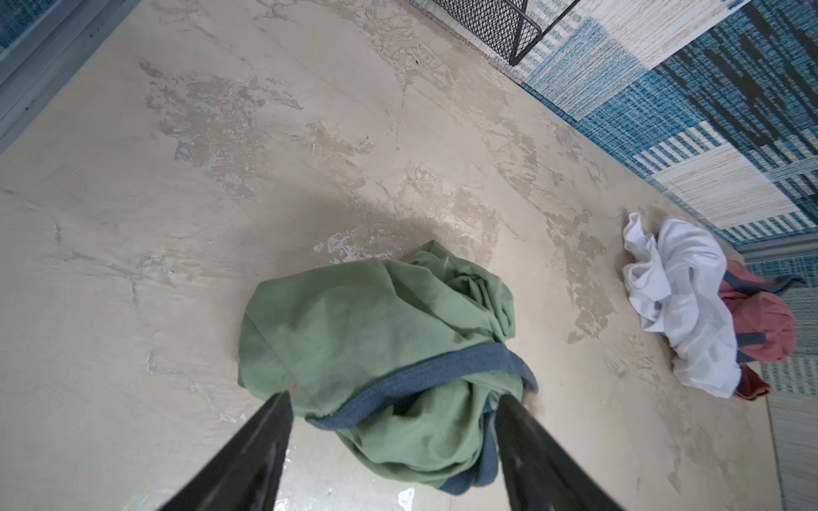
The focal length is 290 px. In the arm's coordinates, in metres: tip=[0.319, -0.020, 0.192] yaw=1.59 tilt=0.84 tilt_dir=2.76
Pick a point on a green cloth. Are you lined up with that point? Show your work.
Green cloth: at (342, 323)
Where the gripper would land if lowered straight down: (330, 380)
Error right in the image ~ 0.005 m
Error up in the image ~ 0.031 m
Image right, in the arm's axes = (cos(yaw), sin(yaw)) = (cos(1.59), sin(1.59)) = (-0.019, 1.000)
Image up, in the arm's axes = (-sin(yaw), cos(yaw)) = (-1.000, -0.019)
Move = error right * image right + error up * image up = 0.005 * (-0.019, 1.000) + 0.031 * (-1.000, -0.019) = (-0.031, 0.004) m
Goal = tip + move = (0.319, -0.020) + (-0.031, 0.004) = (0.288, -0.016) m
Length of the move = sqrt((-0.031)**2 + 0.004**2) = 0.031 m
Lined up (within 0.02 m)? 0.031 >= 0.02, so no
